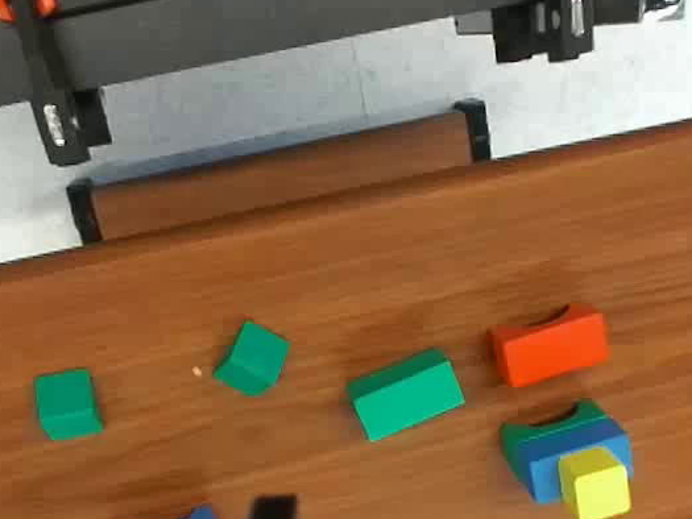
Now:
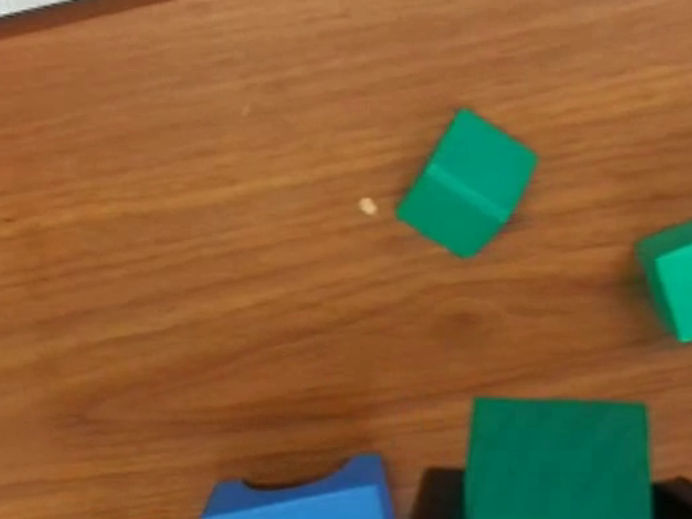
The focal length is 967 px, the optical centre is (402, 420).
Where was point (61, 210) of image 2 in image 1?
[13, 381]
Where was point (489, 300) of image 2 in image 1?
[268, 417]
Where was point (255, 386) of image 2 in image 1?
[133, 471]
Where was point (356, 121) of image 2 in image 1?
[187, 329]
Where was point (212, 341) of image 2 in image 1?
[107, 448]
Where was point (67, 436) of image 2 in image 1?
[16, 507]
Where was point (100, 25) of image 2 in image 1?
[38, 284]
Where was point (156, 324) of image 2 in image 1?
[72, 441]
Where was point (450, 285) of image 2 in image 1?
[245, 410]
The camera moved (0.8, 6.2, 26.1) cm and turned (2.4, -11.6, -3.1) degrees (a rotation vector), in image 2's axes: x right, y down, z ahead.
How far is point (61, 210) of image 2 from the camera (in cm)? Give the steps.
Same point in image 1: (13, 381)
Lens distortion: small
Without the rotation = (13, 381) rotated by (-2.4, 11.6, 3.1) degrees = (228, 408)
Disparity in y = 408 - 210 = 198 px
Pixels from centre = 408 - 420 = -12 px
Depth = (focal length * move down - pixels from centre * move ahead) / disparity = (967 * 6.2 - (-12) * 26.1) / 198 = (5995.4 - (-313.2)) / 198 = 6308.6 / 198 = 31.9 cm
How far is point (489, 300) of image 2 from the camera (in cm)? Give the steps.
Same point in image 1: (268, 417)
Lens distortion: small
Without the rotation = (268, 417) rotated by (-2.4, 11.6, 3.1) degrees = (464, 456)
Disparity in y = 456 - 300 = 156 px
Pixels from centre = 456 - 420 = 36 px
Depth = (focal length * move down - pixels from centre * move ahead) / disparity = (967 * 6.2 - 36 * 26.1) / 156 = (5995.4 - 939.6) / 156 = 5055.8 / 156 = 32.4 cm
